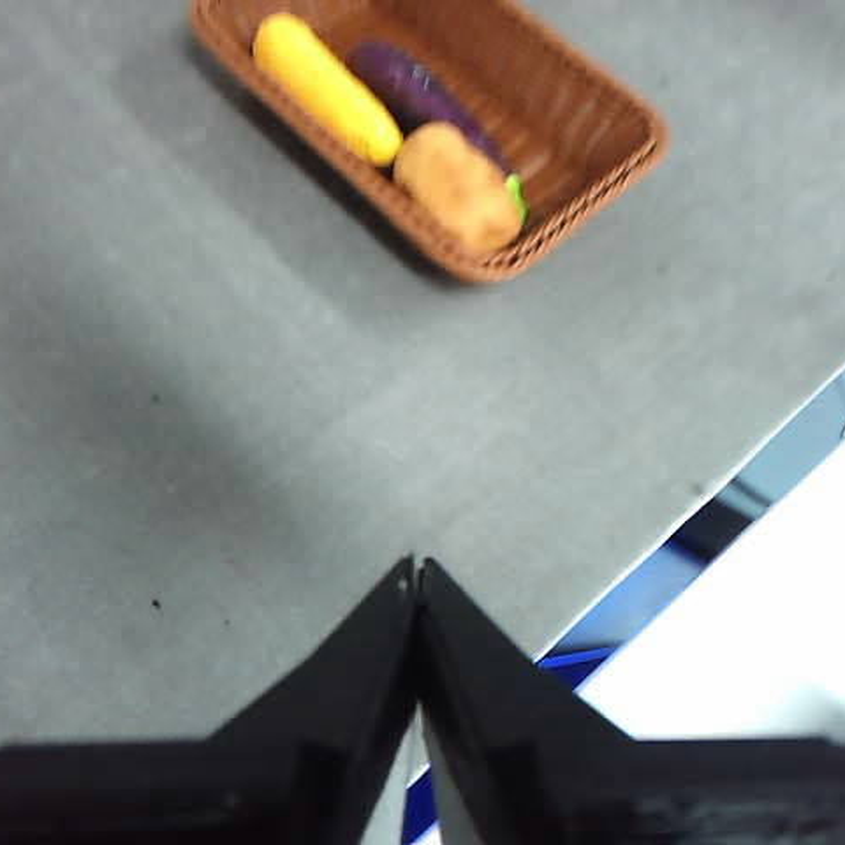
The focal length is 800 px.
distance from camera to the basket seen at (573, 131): 550 millimeters
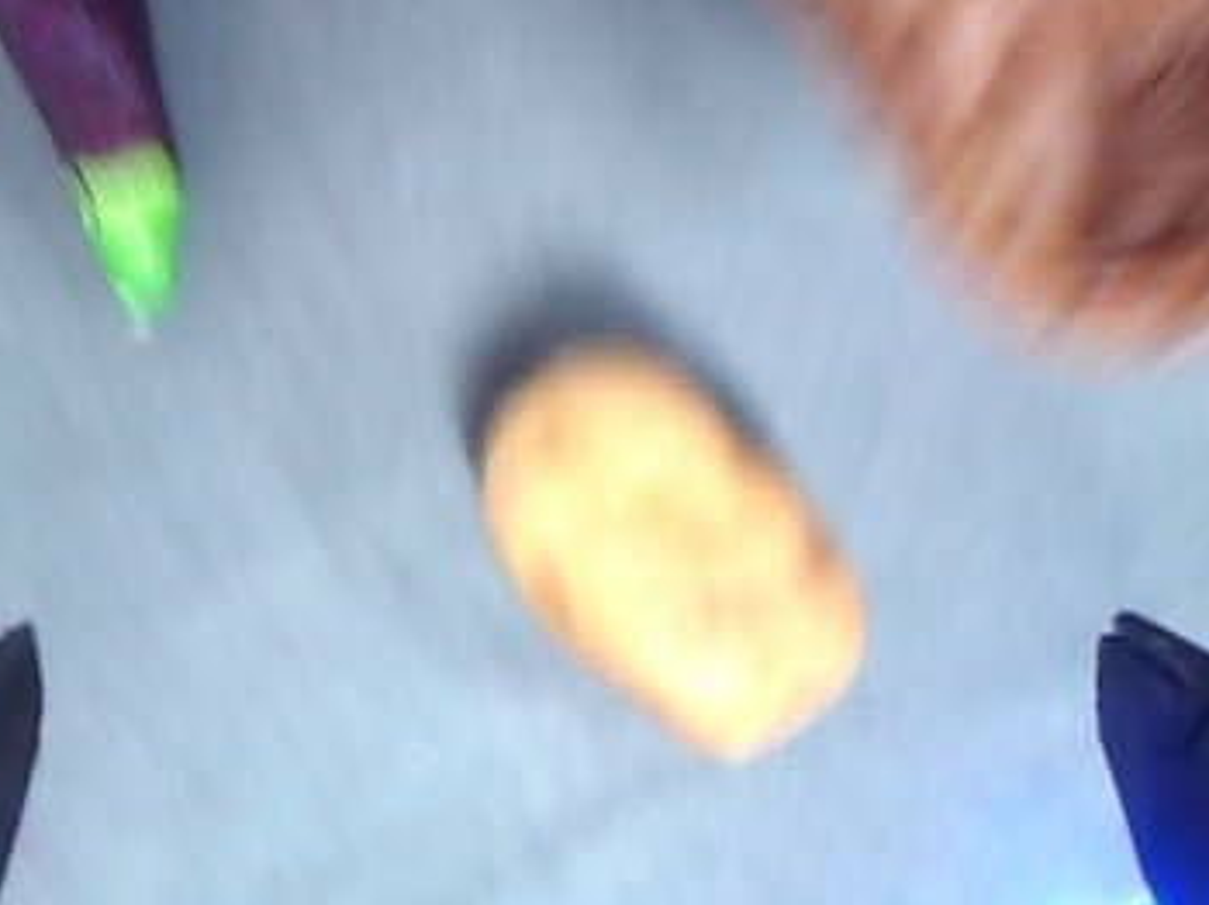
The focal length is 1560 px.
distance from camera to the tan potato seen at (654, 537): 305 millimeters
